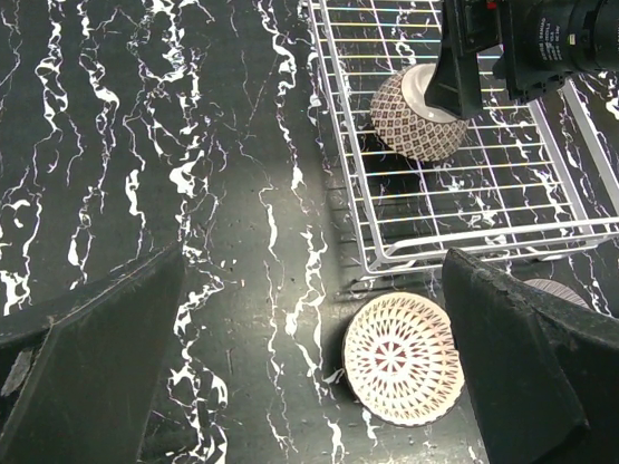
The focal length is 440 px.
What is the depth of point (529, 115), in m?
0.594
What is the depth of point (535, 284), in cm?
44.0
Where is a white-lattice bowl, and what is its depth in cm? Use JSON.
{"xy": [403, 368], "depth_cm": 42.2}
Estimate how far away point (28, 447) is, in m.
0.068
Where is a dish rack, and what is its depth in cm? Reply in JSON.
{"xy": [501, 201], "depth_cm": 53.1}
